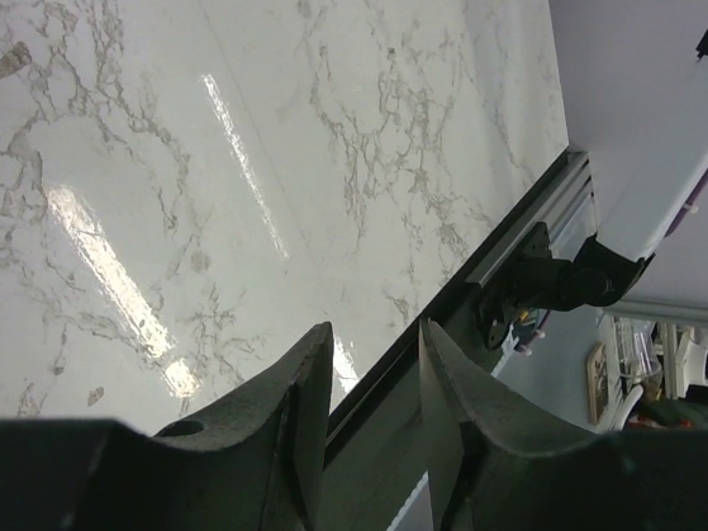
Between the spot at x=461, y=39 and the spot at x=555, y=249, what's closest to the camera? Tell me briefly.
The spot at x=461, y=39 is the nearer one.
